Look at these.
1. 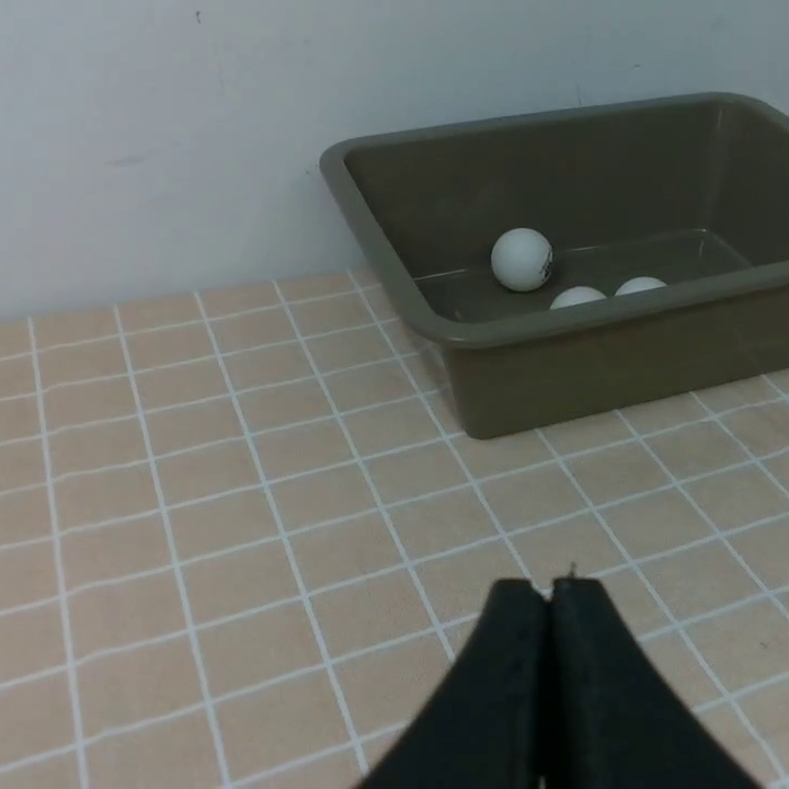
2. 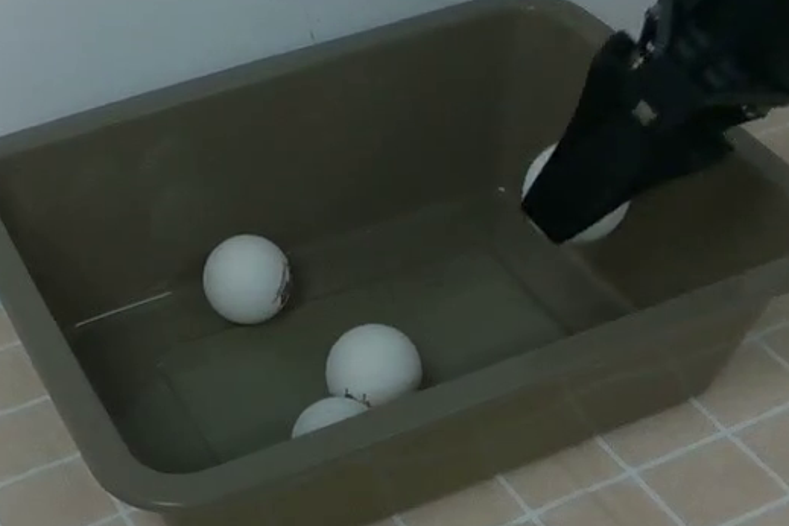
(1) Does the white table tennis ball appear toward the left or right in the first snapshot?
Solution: Right.
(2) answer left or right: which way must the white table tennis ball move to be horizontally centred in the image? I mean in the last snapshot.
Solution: Right.
